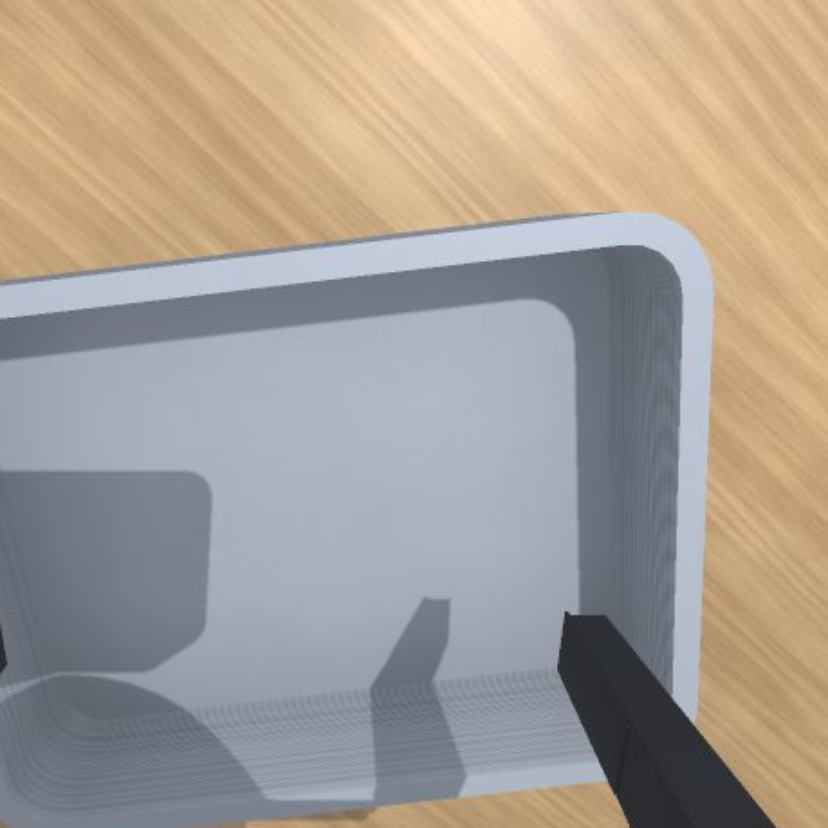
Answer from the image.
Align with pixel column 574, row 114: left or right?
Right.
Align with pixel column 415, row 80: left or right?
Right.
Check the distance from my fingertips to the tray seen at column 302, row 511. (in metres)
0.059 m.
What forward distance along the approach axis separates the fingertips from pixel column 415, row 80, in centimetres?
6.7 cm.
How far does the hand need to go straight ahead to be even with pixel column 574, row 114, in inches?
2.7 in.
